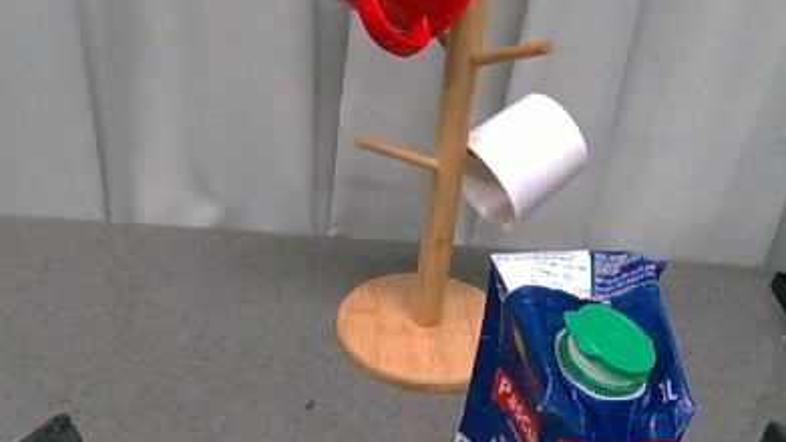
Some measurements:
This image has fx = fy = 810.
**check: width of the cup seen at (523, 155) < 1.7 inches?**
no

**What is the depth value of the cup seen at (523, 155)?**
20.0 inches

